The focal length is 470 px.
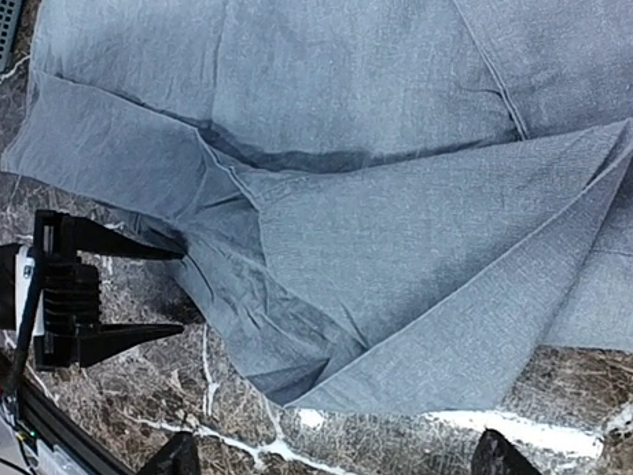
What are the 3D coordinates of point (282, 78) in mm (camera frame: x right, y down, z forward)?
(-21, -92, 264)

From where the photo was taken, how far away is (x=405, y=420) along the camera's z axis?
241mm

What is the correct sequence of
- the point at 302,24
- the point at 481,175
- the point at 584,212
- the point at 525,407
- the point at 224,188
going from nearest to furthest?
the point at 584,212, the point at 481,175, the point at 525,407, the point at 302,24, the point at 224,188

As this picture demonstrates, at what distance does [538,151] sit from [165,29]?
28.2cm

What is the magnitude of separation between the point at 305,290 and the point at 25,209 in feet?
1.388

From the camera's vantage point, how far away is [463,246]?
0.186 metres

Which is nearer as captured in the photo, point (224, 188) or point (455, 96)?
point (455, 96)

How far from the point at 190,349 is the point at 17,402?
1.325 feet

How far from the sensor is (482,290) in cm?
16.3

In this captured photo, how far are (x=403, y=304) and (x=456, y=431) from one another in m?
0.082

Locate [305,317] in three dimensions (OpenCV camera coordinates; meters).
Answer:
(-0.006, 0.045, 0.262)

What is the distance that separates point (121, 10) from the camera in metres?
0.346

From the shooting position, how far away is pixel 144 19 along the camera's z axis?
1.089 ft

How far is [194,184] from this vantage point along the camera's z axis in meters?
0.299

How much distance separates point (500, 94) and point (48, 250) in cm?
26.5

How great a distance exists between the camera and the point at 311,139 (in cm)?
25.5

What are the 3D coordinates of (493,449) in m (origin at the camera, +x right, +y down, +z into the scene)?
(0.035, 0.042, 0.082)

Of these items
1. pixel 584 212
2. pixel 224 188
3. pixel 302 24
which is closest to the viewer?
pixel 584 212

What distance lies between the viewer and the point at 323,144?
0.250 m

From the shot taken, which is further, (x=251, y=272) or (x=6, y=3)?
(x=6, y=3)

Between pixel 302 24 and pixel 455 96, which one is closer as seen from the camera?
pixel 455 96

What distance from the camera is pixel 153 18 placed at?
12.87 inches

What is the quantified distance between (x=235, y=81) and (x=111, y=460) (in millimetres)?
378
